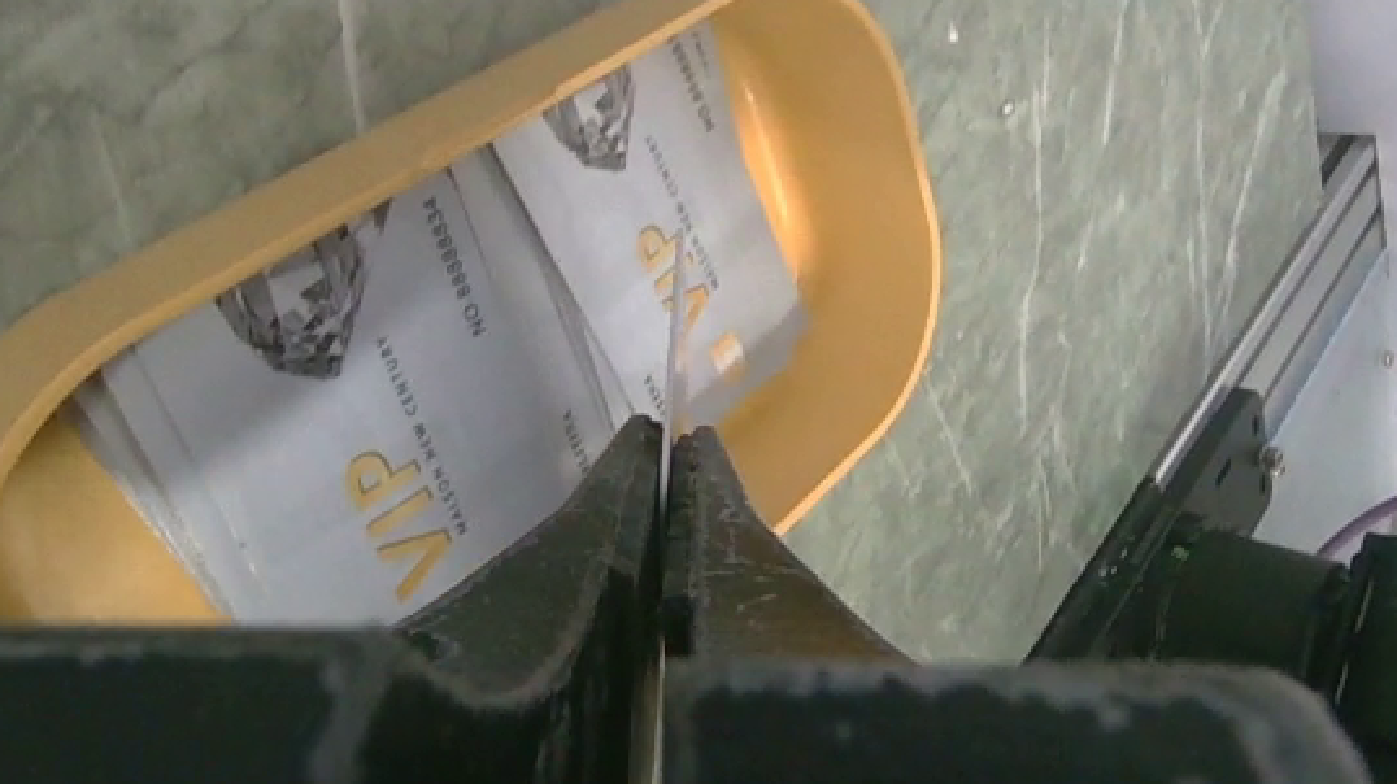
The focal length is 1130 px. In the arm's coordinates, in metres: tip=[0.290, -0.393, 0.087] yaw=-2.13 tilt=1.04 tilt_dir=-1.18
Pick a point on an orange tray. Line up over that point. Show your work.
Orange tray: pixel (32, 549)
Going straight down, the gripper lands at: (457, 387)
Gap right in the image ≈ -0.061 m
Gap up in the image ≈ -0.017 m
Image right, in the arm's axes = (cos(yaw), sin(yaw)) = (cos(-2.13), sin(-2.13)) = (-0.531, -0.848)
Image up, in the arm's axes = (-sin(yaw), cos(yaw)) = (0.848, -0.531)
Move = gap right × image right + gap up × image up = -0.061 × (-0.531, -0.848) + (-0.017) × (0.848, -0.531) = (0.018, 0.061) m
Goal = tip + move = (0.290, -0.393) + (0.018, 0.061) = (0.308, -0.332) m
Length of the move = √(0.018² + 0.061²) = 0.064 m
Lined up to begin with (within 0.02 m)? 0.064 ≥ 0.02, so no
